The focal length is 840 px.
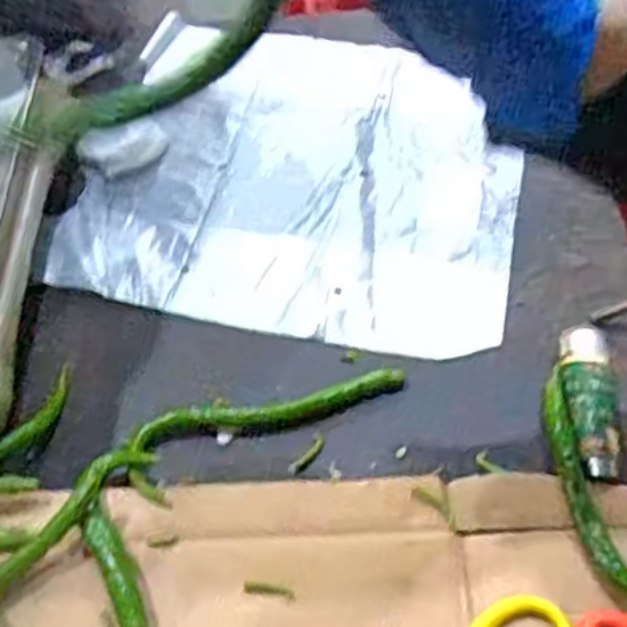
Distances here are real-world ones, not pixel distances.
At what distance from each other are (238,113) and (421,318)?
24.1cm

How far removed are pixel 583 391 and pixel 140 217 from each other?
326 mm

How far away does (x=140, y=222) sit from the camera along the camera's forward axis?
0.608 m

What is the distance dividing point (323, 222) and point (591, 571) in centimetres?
29.1

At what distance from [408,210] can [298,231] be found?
0.268 feet

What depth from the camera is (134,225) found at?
60.7 cm

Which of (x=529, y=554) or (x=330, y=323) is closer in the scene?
(x=529, y=554)

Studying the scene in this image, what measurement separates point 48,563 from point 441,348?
27.2 centimetres

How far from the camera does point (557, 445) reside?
1.580ft

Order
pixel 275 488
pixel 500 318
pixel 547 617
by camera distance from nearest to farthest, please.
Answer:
pixel 547 617 → pixel 275 488 → pixel 500 318

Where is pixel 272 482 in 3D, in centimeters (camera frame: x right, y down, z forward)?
(-2.3, 9.7, 47.9)

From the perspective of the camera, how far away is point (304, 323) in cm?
55.4

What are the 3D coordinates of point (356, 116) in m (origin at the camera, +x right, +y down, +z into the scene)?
(0.033, -0.156, 0.673)

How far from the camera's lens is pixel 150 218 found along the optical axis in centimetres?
61.2

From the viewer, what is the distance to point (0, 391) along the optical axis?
18.12 inches

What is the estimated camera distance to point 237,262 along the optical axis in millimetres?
578

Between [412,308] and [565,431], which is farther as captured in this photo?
[412,308]

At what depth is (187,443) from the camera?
49.4 centimetres

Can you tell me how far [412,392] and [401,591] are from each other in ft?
0.425

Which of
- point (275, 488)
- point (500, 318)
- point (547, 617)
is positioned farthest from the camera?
point (500, 318)

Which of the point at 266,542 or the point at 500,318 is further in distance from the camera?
the point at 500,318

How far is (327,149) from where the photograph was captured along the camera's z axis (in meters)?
0.648

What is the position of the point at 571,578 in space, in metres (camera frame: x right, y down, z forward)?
(0.133, 0.137, 0.443)
